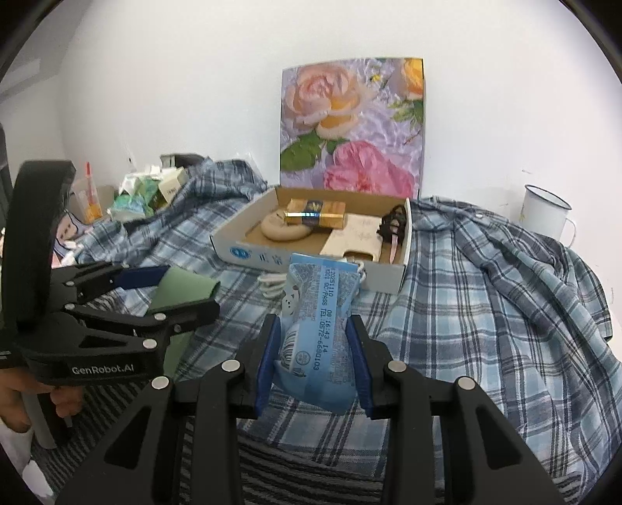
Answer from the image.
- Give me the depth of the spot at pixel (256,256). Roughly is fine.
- 27 centimetres.
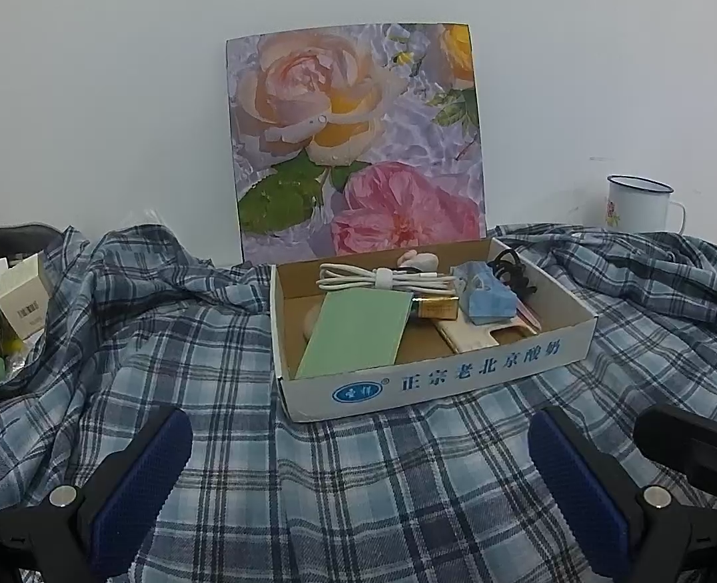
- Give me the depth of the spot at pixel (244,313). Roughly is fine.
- 39 centimetres.
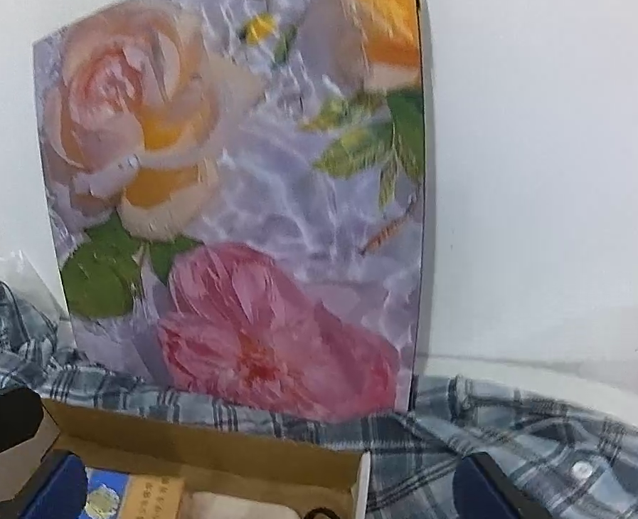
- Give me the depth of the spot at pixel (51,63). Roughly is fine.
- 27 centimetres.
